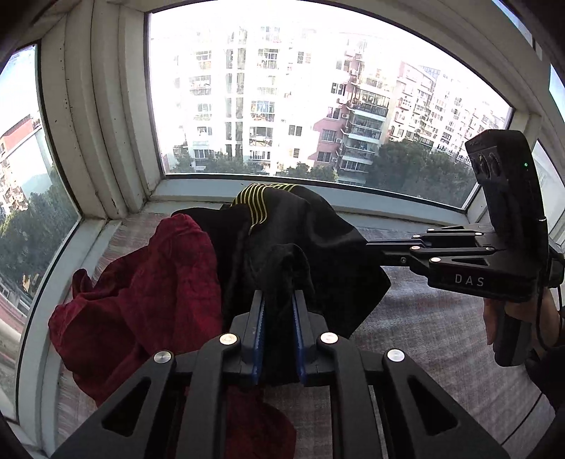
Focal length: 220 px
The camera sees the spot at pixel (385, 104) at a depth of 24.3 cm.
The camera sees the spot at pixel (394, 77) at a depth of 20.8 cm.
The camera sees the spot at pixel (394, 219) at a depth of 33.4 cm.
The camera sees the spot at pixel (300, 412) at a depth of 14.6 cm.
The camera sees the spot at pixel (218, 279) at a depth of 15.6 cm.
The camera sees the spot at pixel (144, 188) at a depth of 29.4 cm.
